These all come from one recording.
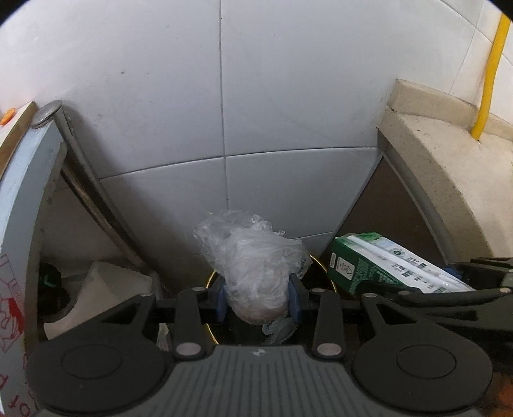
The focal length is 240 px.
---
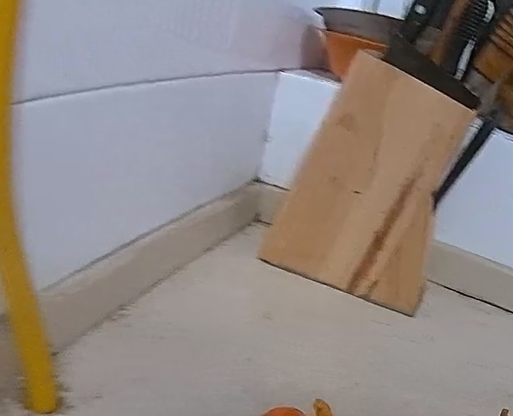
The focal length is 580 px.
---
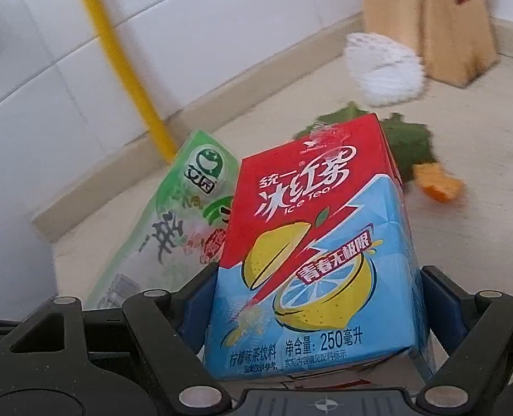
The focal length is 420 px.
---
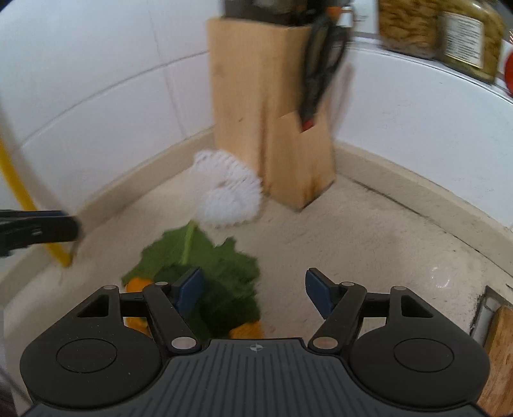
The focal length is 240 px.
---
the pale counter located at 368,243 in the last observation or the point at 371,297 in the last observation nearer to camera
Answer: the point at 371,297 in the last observation
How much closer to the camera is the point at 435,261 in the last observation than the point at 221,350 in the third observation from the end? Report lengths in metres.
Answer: 0.198 m
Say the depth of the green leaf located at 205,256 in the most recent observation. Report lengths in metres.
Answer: 0.244 m
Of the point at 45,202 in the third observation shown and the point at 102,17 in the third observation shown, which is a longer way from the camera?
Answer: the point at 45,202 in the third observation shown
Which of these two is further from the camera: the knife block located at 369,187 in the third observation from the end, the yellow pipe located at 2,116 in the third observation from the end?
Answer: the knife block
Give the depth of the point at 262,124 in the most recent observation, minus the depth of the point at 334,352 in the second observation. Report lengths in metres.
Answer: -0.181 m
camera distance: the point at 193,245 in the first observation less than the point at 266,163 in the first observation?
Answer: no
